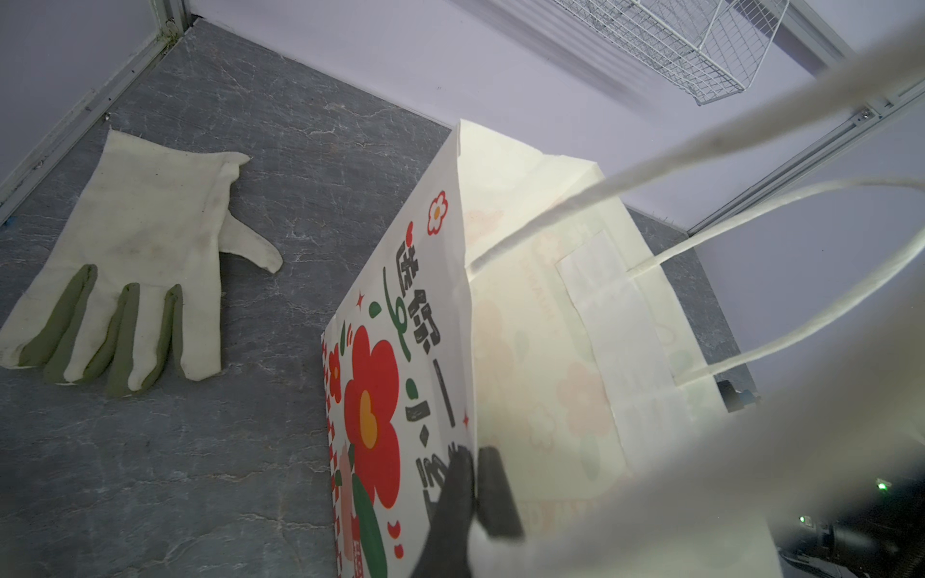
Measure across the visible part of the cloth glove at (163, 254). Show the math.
Actual size: about 24.3 cm
Edge pixels: (96, 376), (221, 152)
Apparent size = sqrt((221 - 96)^2 + (376 - 152)^2) = 257 px
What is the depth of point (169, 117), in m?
0.39
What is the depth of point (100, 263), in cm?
28.7
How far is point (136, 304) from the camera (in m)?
0.28
